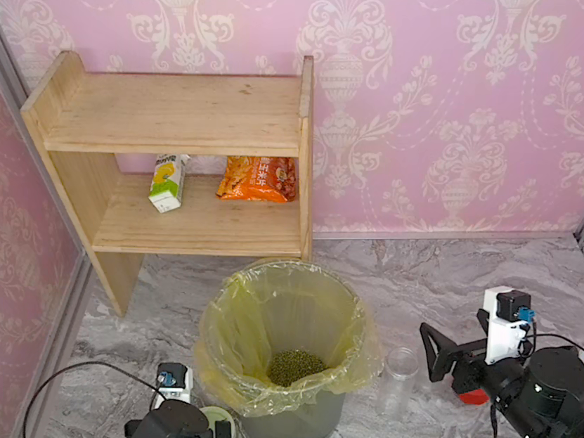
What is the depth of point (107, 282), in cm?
100.1
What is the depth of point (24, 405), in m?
1.021
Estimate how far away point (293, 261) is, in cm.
81.8
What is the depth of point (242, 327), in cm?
84.7
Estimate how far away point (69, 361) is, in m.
1.031
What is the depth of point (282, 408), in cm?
67.3
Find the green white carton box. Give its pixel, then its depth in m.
(166, 192), 0.942 m
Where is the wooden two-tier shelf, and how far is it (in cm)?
(109, 212), 97.9 cm
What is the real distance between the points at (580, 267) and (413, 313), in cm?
41.5
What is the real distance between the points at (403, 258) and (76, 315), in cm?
72.9
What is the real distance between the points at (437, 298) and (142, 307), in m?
0.628
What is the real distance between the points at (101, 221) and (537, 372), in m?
0.775
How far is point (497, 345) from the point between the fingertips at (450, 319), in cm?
11.0
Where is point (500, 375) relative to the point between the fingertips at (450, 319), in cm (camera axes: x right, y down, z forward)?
3.3, 6.1, -10.2
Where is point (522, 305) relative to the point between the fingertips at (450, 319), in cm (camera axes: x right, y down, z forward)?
4.7, -2.5, -13.2
